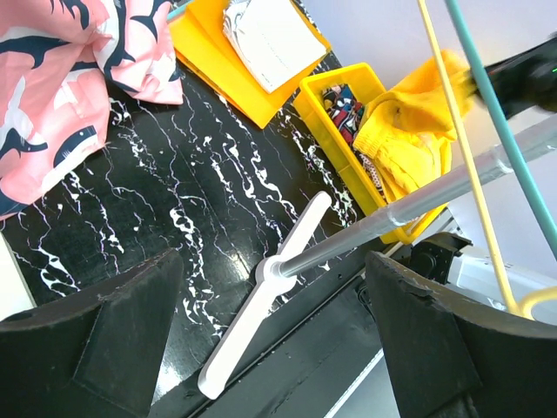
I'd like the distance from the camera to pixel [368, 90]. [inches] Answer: Estimated at 31.1 inches.
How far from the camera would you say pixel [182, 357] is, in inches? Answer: 16.3 inches or so.
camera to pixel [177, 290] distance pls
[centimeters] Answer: Estimated at 14.1 centimeters.
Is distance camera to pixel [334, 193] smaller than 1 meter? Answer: Yes.
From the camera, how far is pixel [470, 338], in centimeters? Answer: I'd estimate 7.2 centimeters.
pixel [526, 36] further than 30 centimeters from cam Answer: Yes.
